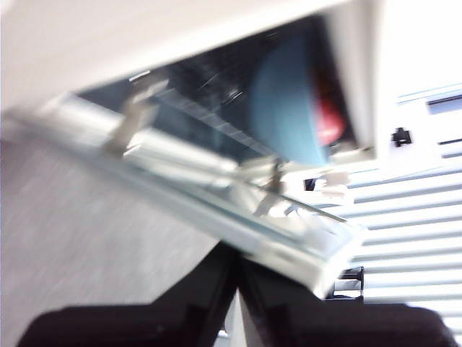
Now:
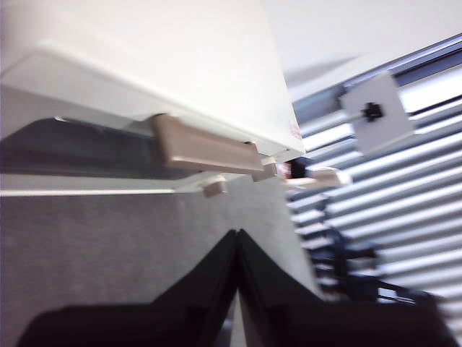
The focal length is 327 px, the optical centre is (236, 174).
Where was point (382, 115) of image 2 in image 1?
[410, 141]
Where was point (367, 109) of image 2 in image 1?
[396, 134]
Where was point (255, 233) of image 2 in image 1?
hidden
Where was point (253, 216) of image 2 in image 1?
hidden
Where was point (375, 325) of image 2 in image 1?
on the gripper
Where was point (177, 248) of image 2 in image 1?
hidden
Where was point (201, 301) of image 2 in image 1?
on the gripper
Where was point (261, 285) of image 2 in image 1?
on the gripper
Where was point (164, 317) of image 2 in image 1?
on the gripper
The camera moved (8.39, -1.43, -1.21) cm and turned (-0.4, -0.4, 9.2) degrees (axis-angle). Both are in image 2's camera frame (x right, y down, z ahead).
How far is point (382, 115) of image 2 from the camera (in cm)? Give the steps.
In image 1: (410, 141)
Lens distortion: small
With the camera's turn undone = (410, 141) rotated by (0.4, 0.4, -9.2) degrees = (405, 111)
Disparity in x = 405 - 382 = 23 px
Pixels from centre = 405 - 236 = 169 px
Depth = (focal length * move right - pixels from centre * move ahead) / disparity = (327 * 8.39 - 169 * (-1.21)) / 23 = (2743.53 - (-204.49)) / 23 = 2948.02 / 23 = 128.2 cm
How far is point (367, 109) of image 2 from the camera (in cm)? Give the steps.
In image 1: (396, 134)
Lens distortion: small
With the camera's turn undone = (396, 134) rotated by (0.4, 0.4, -9.2) degrees = (390, 106)
Disparity in x = 390 - 367 = 23 px
Pixels from centre = 390 - 236 = 154 px
Depth = (focal length * move right - pixels from centre * move ahead) / disparity = (327 * 8.39 - 154 * (-1.21)) / 23 = (2743.53 - (-186.34)) / 23 = 2929.87 / 23 = 127.4 cm
